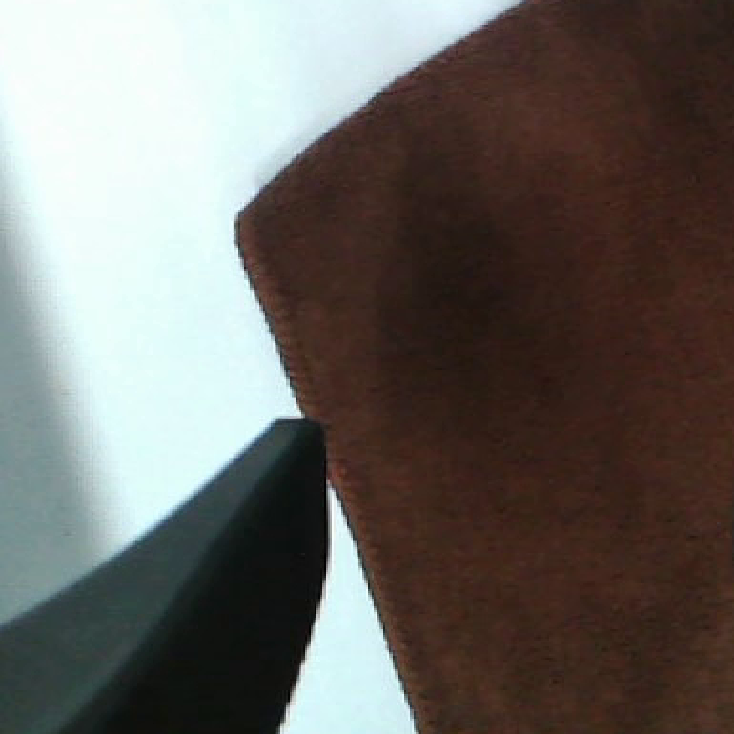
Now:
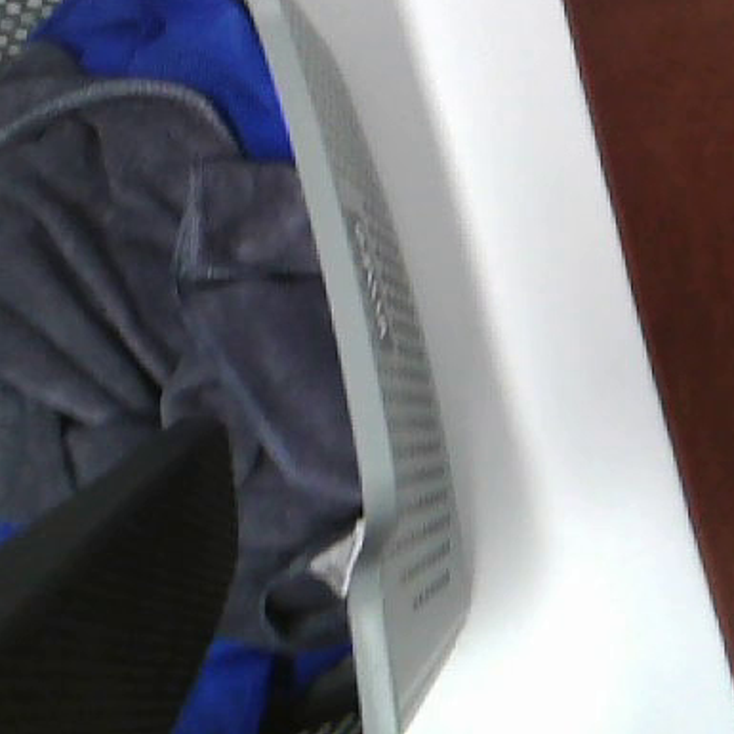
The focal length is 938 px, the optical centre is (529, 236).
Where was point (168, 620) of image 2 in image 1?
on the gripper
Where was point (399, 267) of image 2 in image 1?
out of view
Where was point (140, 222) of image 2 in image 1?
out of view
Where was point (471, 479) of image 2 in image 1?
out of view
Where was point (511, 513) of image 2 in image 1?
out of view
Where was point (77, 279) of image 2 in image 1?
out of view
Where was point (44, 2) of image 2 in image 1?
out of view
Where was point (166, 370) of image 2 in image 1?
out of view
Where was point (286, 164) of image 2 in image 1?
out of view
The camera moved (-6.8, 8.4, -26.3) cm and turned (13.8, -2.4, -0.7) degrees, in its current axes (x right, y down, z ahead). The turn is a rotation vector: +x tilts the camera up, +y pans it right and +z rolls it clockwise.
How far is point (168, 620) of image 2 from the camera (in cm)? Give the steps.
Same point in image 1: it moves with the camera, so can't triangulate
Depth by eye ≈ 10.0 cm
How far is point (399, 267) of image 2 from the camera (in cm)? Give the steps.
Same point in image 1: out of view, so can't triangulate
Depth by eye ≈ 43.2 cm
